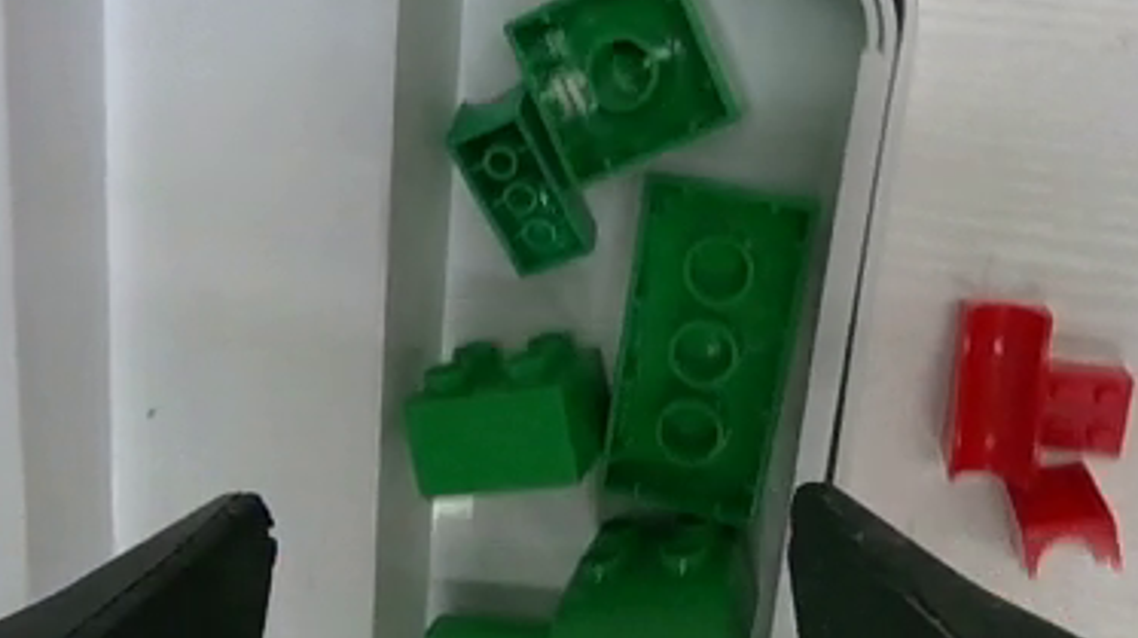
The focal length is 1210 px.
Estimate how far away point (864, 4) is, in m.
0.181
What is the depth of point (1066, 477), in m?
0.227
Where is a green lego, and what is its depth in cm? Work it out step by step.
Position in the image: (620, 65)
Opposite edges: (539, 101), (706, 34)
Span in the image = √((706 − 539)² + (101 − 34)²) = 180 px
Real span ≈ 3.1 cm
Distance from the camera = focal length × real span ÷ span in the image = 1210 × 3.1 ÷ 180 = 20.8 cm
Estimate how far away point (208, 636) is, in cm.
12.3
